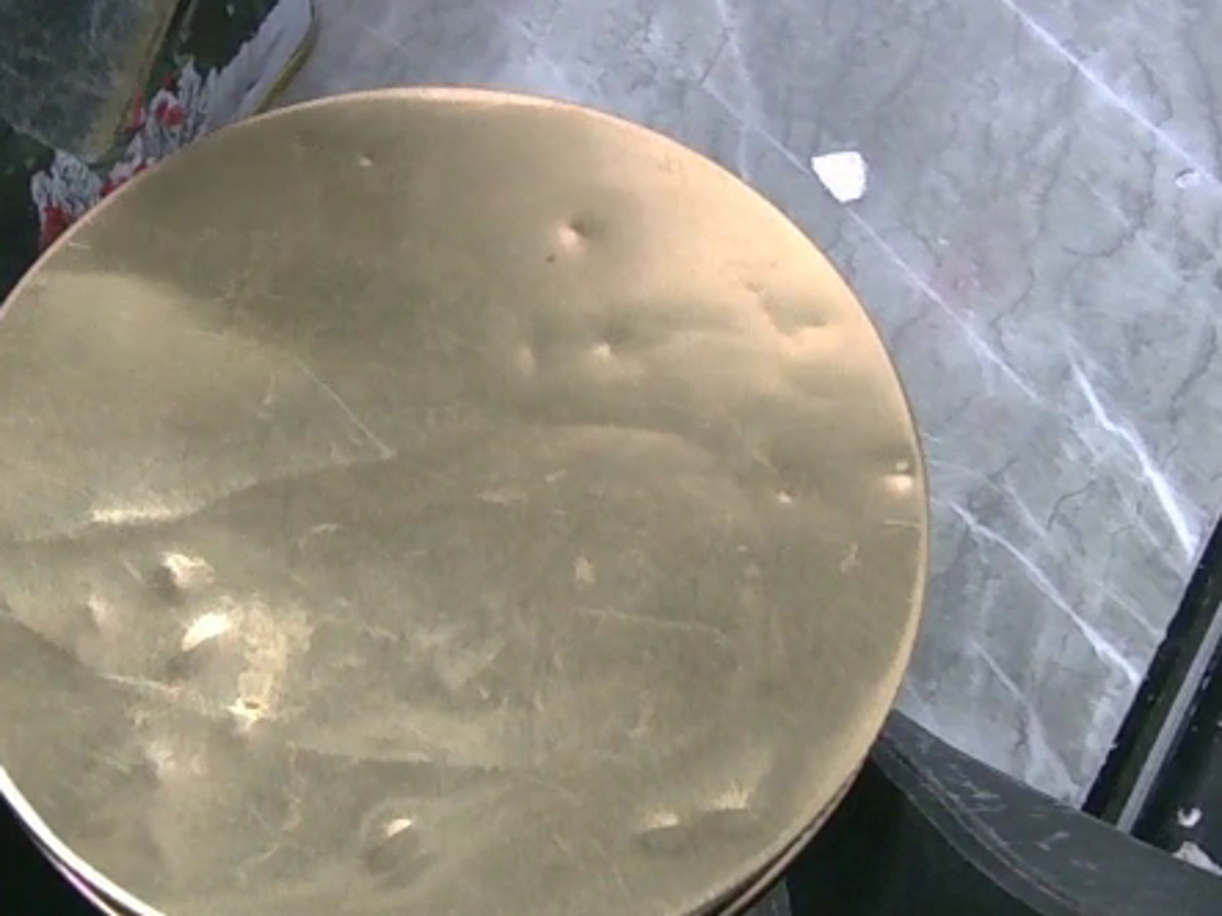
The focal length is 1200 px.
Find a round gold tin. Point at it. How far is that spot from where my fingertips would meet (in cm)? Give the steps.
Where the fingertips would meet: at (458, 672), depth ≈ 14.9 cm
Round gold tin: at (417, 553), depth ≈ 9.4 cm
Forward = object depth - fingertip depth = 9.4 - 14.9 = -5.5 cm
Right of the fingertips ≈ -0.1 cm
Down from the fingertips ≈ -1.6 cm
Straight-line distance = √(forward² + right² + down²) = √((-5.5)² + (-0.1)² + (-1.6)²) = 5.7 cm
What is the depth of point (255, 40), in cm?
18.8
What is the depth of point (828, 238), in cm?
18.6
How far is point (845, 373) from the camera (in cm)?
10.0
